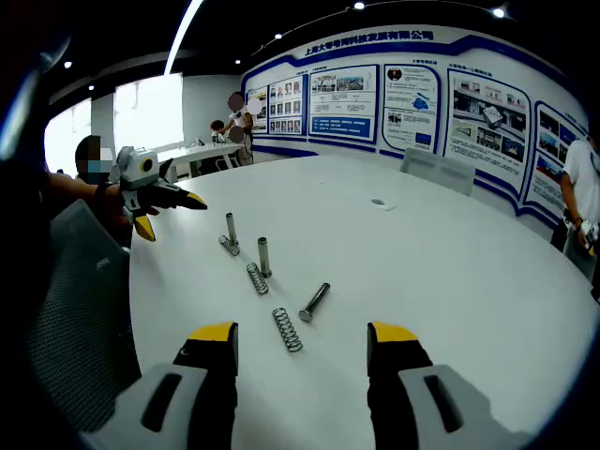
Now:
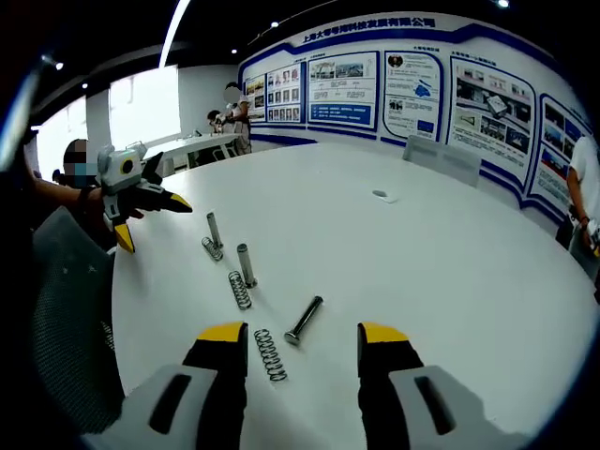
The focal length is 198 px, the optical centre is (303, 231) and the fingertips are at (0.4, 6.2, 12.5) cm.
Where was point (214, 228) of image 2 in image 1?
[231, 227]
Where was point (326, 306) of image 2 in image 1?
[333, 292]
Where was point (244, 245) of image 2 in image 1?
[263, 238]
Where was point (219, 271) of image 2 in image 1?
[237, 264]
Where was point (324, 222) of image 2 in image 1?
[329, 225]
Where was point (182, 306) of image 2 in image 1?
[202, 292]
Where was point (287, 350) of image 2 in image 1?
[301, 325]
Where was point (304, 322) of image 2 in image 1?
[316, 303]
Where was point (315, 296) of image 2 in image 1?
[324, 283]
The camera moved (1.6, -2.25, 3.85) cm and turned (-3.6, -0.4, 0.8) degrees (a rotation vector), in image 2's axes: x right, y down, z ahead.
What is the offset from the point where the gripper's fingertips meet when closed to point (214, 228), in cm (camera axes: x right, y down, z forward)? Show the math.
In image 1: (231, 227)
Lens distortion: too large to triangulate
Estimated depth ≈ 27.0 cm
Right of the camera ≈ -13.1 cm
Down from the camera ≈ -0.4 cm
Offset = (right, down, depth) - fingertips = (-13.1, -0.4, 27.0) - (0.4, 6.2, 12.5) = (-13.5, -6.6, 14.5) cm
Between the fingers? no
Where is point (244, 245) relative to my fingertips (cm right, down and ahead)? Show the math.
In image 1: (263, 238)
Lens distortion: too large to triangulate
Estimated depth ≈ 20.2 cm
Right of the camera ≈ -6.2 cm
Down from the camera ≈ 1.5 cm
Offset = (right, down, depth) - fingertips = (-6.2, 1.5, 20.2) - (0.4, 6.2, 12.5) = (-6.6, -4.7, 7.7) cm
Between the fingers? no
